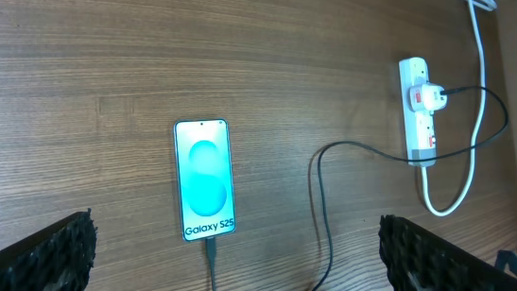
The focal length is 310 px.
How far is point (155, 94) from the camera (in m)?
0.374
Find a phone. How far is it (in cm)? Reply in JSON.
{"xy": [201, 140], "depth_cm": 38.5}
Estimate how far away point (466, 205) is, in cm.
65.4
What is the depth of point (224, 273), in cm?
39.1
